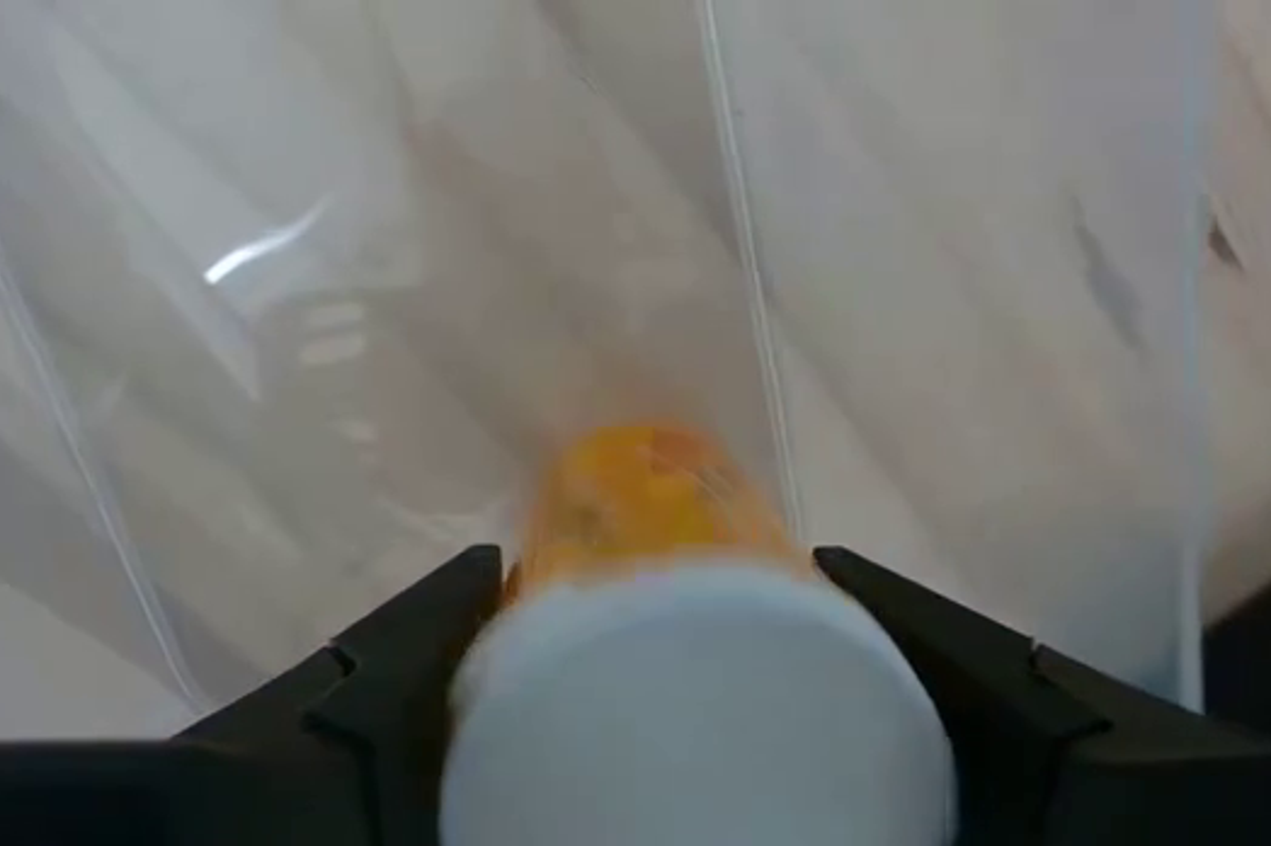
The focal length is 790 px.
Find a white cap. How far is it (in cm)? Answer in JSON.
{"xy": [702, 735], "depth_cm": 7.2}
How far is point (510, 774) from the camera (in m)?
0.07
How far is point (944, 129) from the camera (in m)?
0.14
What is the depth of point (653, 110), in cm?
13.4
